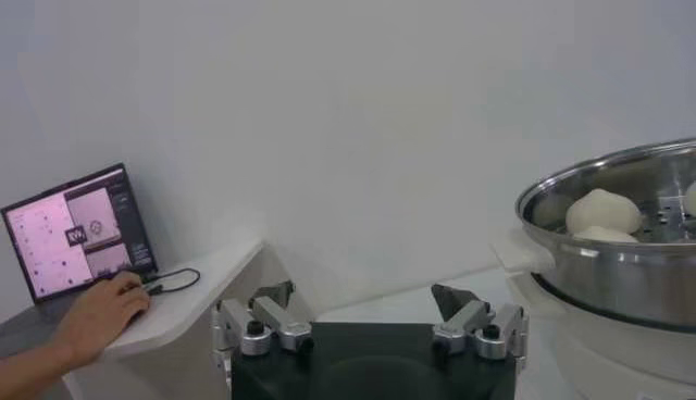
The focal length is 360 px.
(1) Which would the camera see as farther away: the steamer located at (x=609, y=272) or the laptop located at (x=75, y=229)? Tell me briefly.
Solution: The laptop is deeper.
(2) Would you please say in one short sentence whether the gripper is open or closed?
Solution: The gripper is open.
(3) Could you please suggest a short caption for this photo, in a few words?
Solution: Robot gripper near a steamer and laptop
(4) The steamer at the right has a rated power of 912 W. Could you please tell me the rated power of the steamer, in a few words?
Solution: 912 W
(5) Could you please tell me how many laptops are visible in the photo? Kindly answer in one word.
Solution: One
